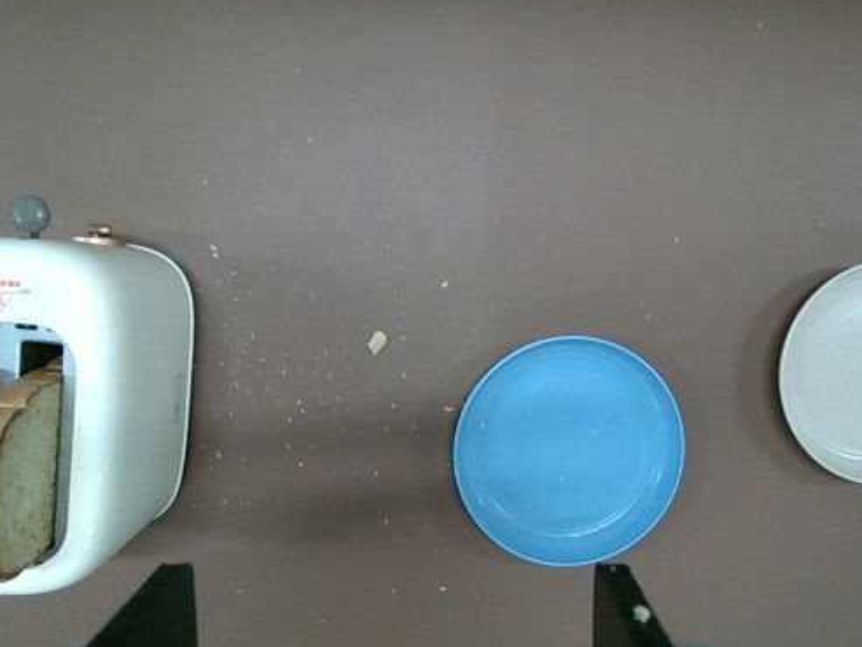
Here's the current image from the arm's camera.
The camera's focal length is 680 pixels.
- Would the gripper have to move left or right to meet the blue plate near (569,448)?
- I'm going with right.
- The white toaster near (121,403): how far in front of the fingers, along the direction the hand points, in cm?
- About 26.2 cm along the axis.
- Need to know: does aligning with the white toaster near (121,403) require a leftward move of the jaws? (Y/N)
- Y
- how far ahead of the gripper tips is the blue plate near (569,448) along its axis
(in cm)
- Roughly 42.0 cm ahead of the tips.
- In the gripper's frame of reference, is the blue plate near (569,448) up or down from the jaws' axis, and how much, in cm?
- Go 8.5 cm down.
